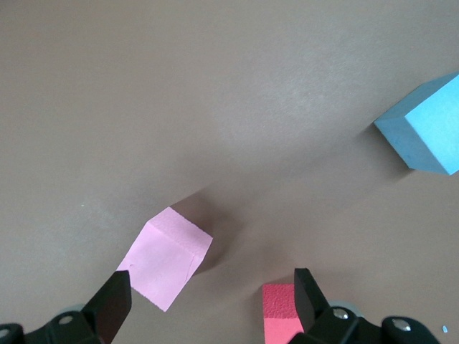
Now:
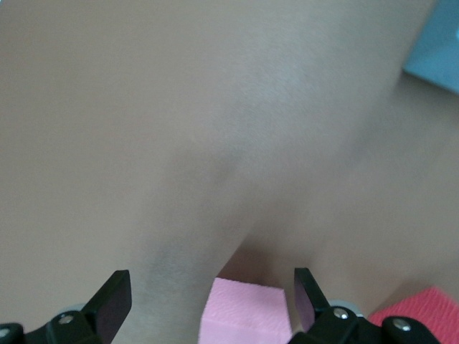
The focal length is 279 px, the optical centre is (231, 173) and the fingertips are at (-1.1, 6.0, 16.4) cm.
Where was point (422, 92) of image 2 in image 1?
[378, 145]
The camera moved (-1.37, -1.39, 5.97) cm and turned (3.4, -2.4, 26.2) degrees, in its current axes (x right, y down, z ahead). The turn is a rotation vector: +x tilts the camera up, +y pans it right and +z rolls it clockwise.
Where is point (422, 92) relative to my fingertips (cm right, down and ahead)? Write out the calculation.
Match in image 1: (378, 145)
Lens distortion: small
With the camera's turn undone = (378, 145) rotated by (-3.4, 2.4, -26.2) degrees = (367, 95)
Disparity in x = 367 - 422 = -55 px
Pixels from centre = 367 - 231 = 136 px
Depth = (focal length * move right - pixels from centre * move ahead) / disparity = (279 * (-1.37) - 136 * 5.97) / (-55) = (-382.23 - 811.92) / (-55) = -1194.15 / (-55) = 21.7 cm
Right of the camera ~ 15.2 cm
Down from the camera ~ -6.4 cm
Offset = (right, down, depth) - fingertips = (15.2, -6.4, 21.7) - (-1.1, 6.0, 16.4) = (16.3, -12.4, 5.3) cm
Between the fingers? no
